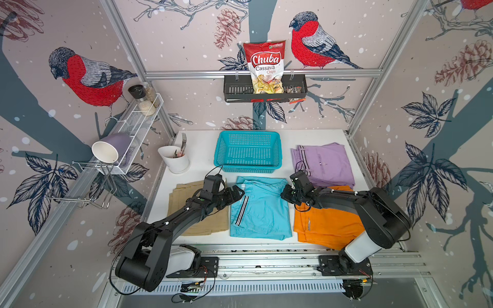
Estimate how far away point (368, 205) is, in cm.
47.8
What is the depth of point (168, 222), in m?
0.492
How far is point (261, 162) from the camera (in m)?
1.086
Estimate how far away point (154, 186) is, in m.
1.051
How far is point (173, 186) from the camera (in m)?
0.984
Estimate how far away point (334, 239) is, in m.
0.789
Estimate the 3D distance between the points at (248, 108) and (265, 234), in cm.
72.2
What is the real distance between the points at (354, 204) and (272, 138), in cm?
67.0
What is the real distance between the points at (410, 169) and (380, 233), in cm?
53.1
